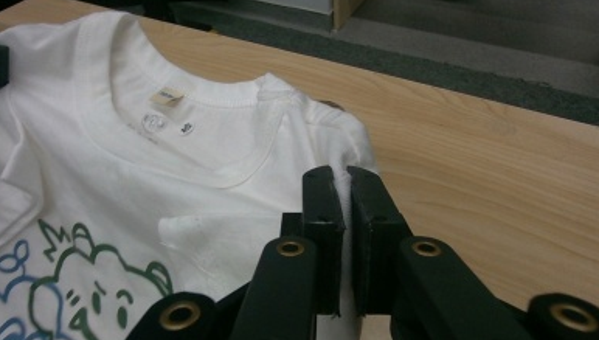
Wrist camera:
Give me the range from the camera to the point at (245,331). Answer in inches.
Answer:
2.0
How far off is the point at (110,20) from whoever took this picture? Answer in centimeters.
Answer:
19.3
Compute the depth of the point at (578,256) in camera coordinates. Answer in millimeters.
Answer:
206
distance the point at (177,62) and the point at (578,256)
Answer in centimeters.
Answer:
40.1
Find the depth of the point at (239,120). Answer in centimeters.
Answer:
17.1
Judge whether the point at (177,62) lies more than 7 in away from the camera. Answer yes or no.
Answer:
Yes
